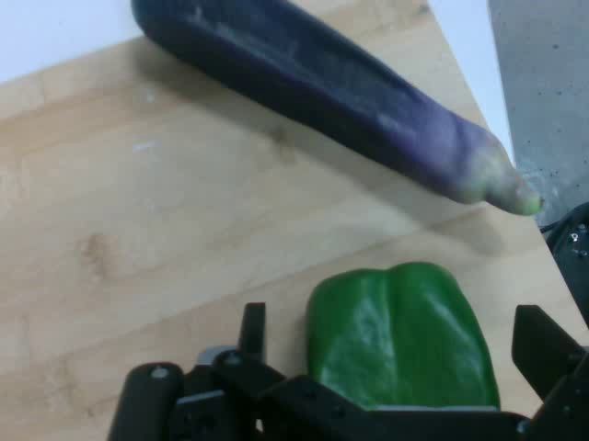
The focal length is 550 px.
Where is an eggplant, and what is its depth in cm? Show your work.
Location: (322, 92)
Edge pixels: (320, 132), (365, 51)
Size in the image = sqrt((365 - 320)^2 + (132 - 51)^2) = 93 px
Real size: about 4.0 cm
Distance = focal length * real size / size in the image = 550 * 4.0 / 93 = 23.7 cm
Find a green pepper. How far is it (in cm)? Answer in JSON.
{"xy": [398, 335], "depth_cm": 18.1}
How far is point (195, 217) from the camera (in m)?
0.25
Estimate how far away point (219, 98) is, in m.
0.27
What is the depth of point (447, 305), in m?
0.18
